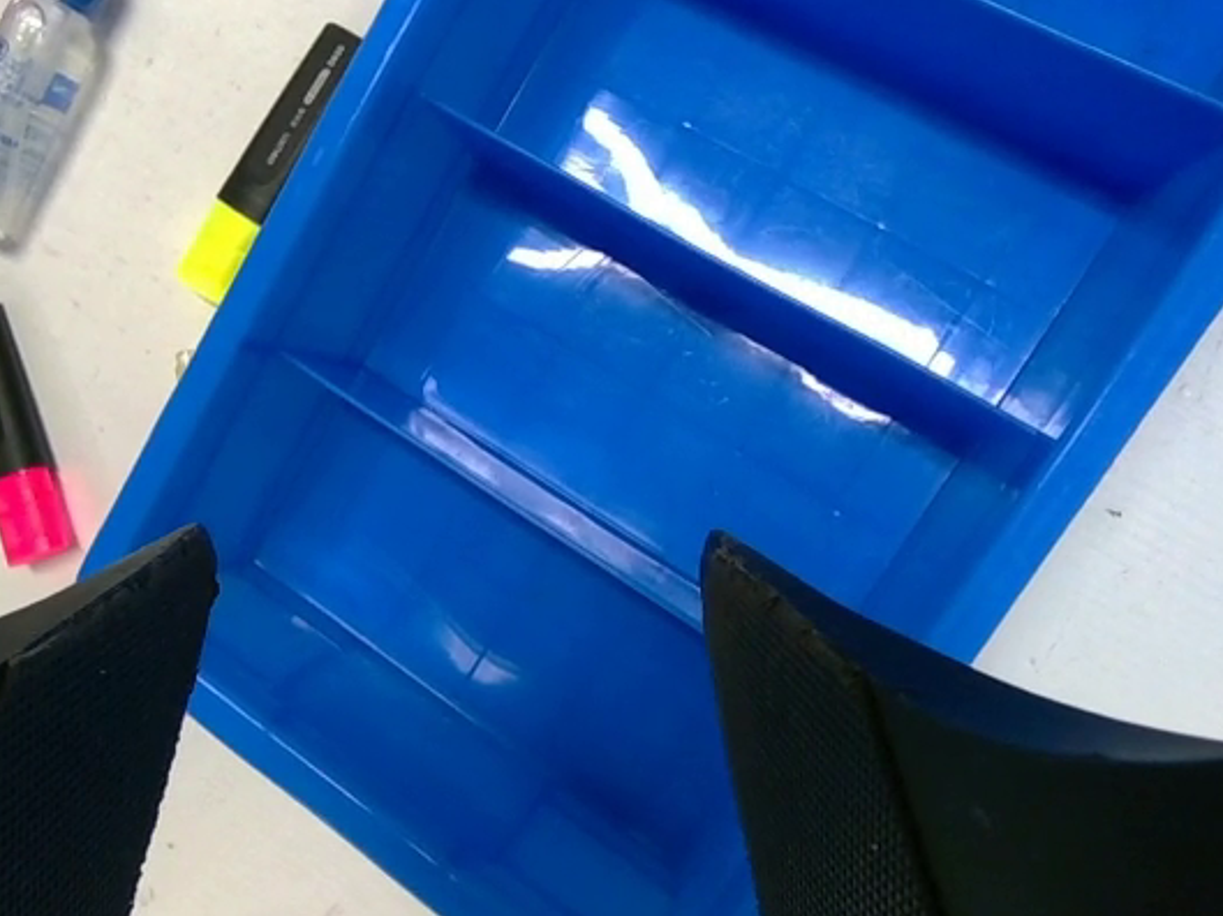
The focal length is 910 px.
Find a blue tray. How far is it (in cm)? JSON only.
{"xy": [310, 274], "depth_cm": 25.1}
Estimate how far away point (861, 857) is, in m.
0.086
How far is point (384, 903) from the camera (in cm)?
31.7
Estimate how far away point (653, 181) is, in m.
0.290
